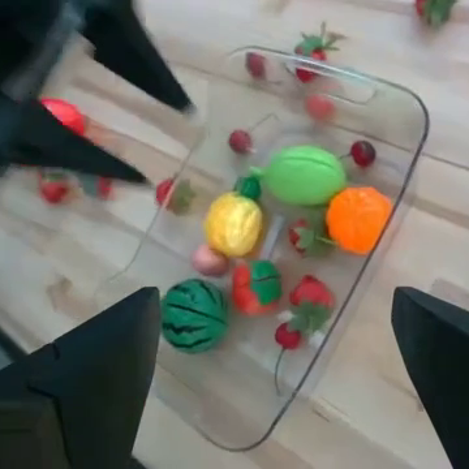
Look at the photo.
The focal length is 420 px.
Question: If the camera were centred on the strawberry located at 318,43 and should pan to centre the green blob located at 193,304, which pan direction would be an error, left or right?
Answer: right

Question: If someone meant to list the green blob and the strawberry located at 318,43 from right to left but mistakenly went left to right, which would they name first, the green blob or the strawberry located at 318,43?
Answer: the green blob

